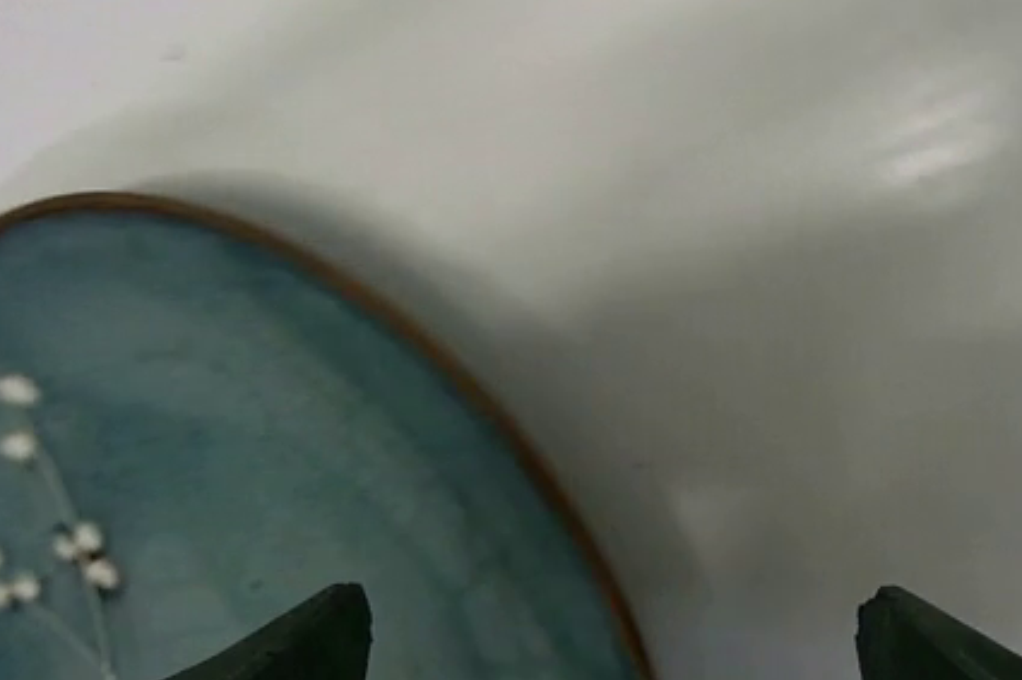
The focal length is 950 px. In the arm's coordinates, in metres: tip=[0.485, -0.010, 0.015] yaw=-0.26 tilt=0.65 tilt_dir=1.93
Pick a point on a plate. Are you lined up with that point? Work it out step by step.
Plate: pixel (155, 428)
Spot straight below the gripper: (619, 594)
Offset right in the image: about -0.114 m
Offset up in the image: about 0.011 m
Image right, in the arm's axes = (cos(yaw), sin(yaw)) = (cos(-0.26), sin(-0.26)) = (0.966, -0.257)
Image up, in the arm's axes = (-sin(yaw), cos(yaw)) = (0.257, 0.966)
Move = offset right * image right + offset up * image up = -0.114 * (0.966, -0.257) + 0.011 * (0.257, 0.966) = (-0.107, 0.040) m
Goal = tip + move = (0.485, -0.010) + (-0.107, 0.040) = (0.378, 0.030) m
Length of the move = sqrt((-0.107)^2 + 0.040^2) = 0.114 m
Lined up (within 0.02 m)? 0.114 >= 0.02, so no
